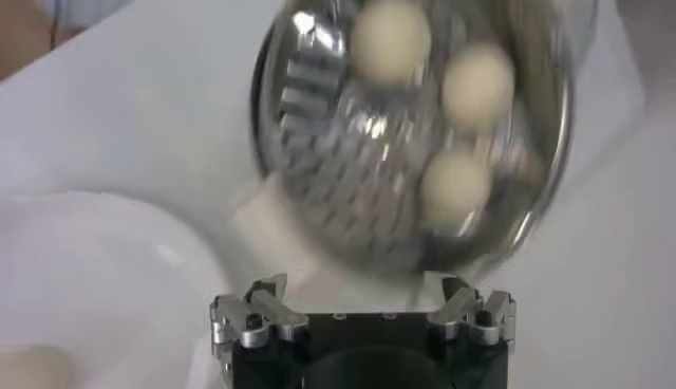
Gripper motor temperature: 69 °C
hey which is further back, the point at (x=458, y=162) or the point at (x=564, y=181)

the point at (x=564, y=181)

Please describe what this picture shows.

A black and silver gripper is positioned before a shiny, perforated metal vessel holding three pale round items, with a white dish to the left, and parts of the view are blurred.

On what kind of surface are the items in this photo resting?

The items are on a plain white surface.

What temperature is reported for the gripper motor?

69 °C

